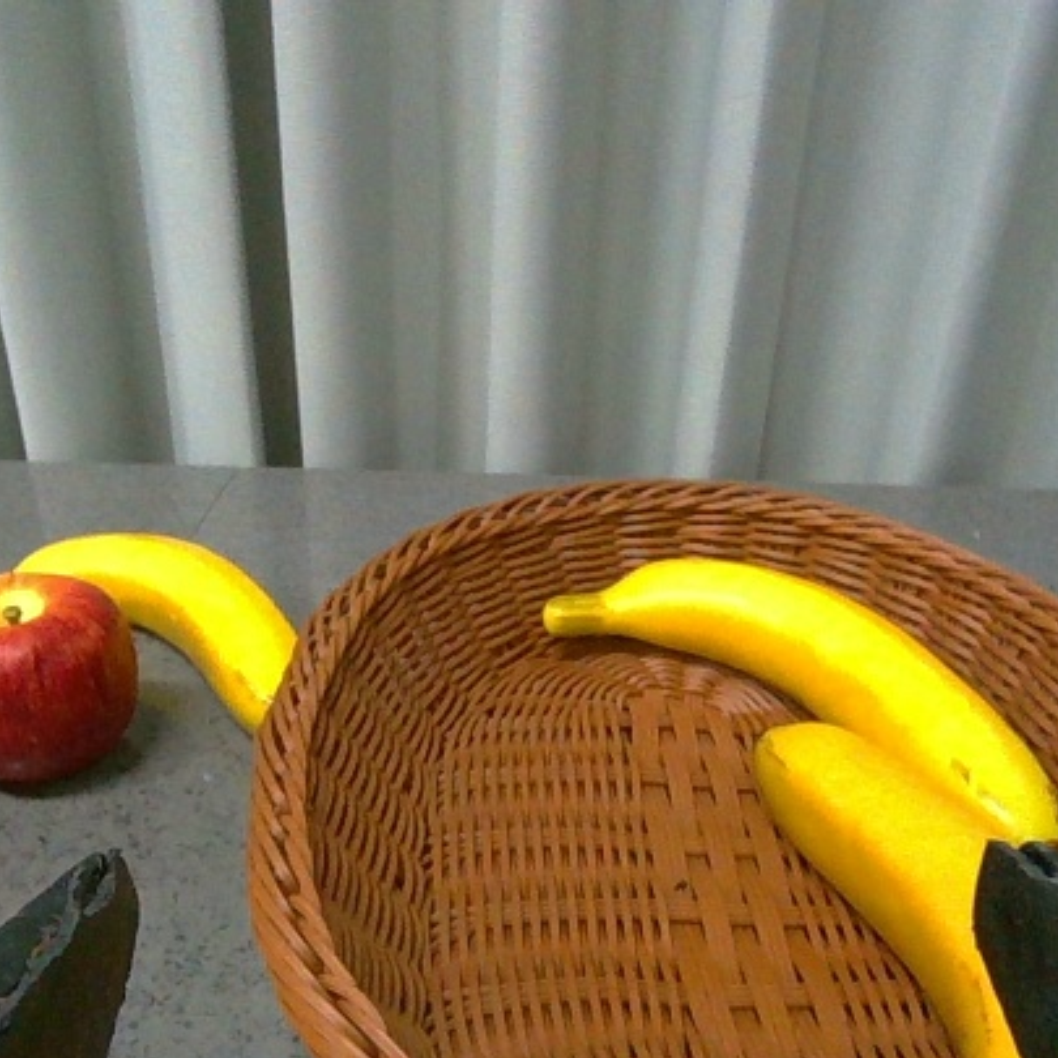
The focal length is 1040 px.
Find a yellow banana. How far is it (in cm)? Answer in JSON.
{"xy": [785, 628], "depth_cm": 37.7}
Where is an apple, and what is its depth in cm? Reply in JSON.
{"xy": [24, 654], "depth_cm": 34.3}
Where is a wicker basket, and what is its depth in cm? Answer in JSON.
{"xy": [557, 960], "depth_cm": 28.7}
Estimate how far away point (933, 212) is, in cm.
58.0
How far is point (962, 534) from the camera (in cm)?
56.8
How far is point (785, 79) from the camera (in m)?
0.54
